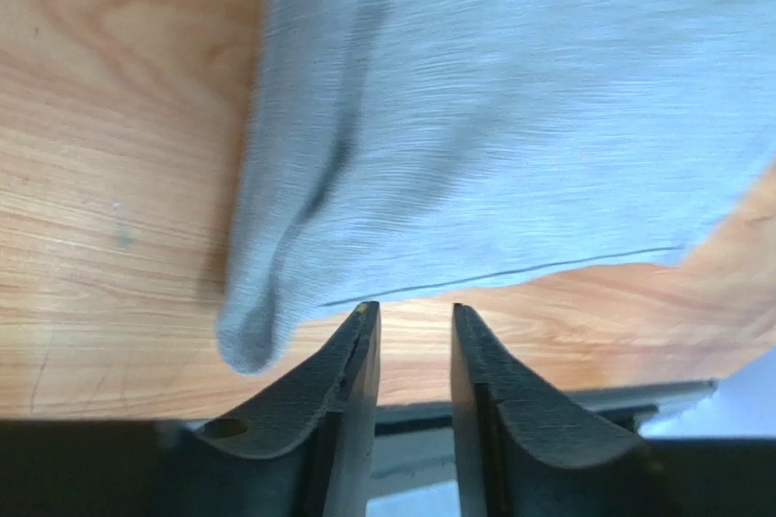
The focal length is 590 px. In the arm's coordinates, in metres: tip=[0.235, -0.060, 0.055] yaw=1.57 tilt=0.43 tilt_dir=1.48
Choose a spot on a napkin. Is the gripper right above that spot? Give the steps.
Napkin: pixel (537, 102)
Spot straight below the gripper: (347, 184)
Offset right in the image ≈ 0.064 m
Offset up in the image ≈ 0.011 m
Image right, in the arm's axes = (cos(yaw), sin(yaw)) = (cos(1.57), sin(1.57)) = (0.001, 1.000)
Image up, in the arm's axes = (-sin(yaw), cos(yaw)) = (-1.000, 0.001)
Move = offset right × image right + offset up × image up = 0.064 × (0.001, 1.000) + 0.011 × (-1.000, 0.001) = (-0.011, 0.064) m
Target = tip + move = (0.235, -0.060) + (-0.011, 0.064) = (0.224, 0.004) m
Length of the move = √((-0.011)² + 0.064²) = 0.065 m
Lined up (within 0.02 m)? 0.065 ≥ 0.02, so no
